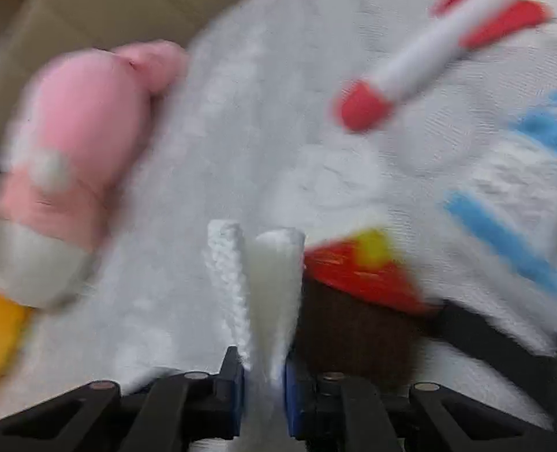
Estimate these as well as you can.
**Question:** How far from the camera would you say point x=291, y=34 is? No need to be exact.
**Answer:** Seen from the camera, point x=291, y=34 lies at a depth of 475 millimetres.

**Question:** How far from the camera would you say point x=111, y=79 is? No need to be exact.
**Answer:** Seen from the camera, point x=111, y=79 lies at a depth of 557 millimetres.

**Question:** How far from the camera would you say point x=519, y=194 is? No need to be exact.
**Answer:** Seen from the camera, point x=519, y=194 lies at a depth of 155 millimetres.

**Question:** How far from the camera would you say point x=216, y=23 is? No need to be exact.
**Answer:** Seen from the camera, point x=216, y=23 lies at a depth of 708 millimetres.

